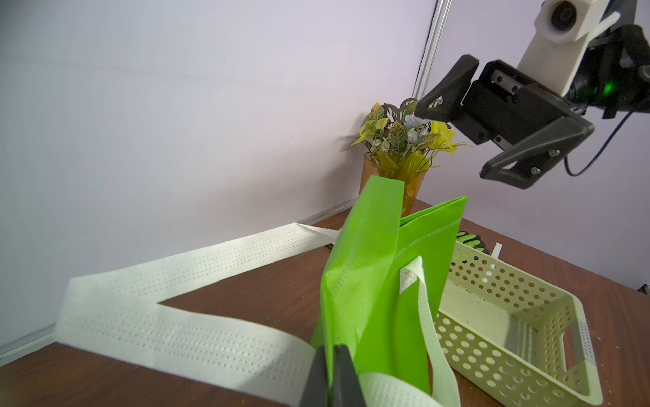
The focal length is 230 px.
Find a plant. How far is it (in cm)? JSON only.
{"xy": [403, 139], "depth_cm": 56.0}
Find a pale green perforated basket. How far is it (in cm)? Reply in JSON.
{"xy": [506, 315], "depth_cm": 42.9}
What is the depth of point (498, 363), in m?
0.28
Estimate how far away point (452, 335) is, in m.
0.31
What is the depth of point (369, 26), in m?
0.55
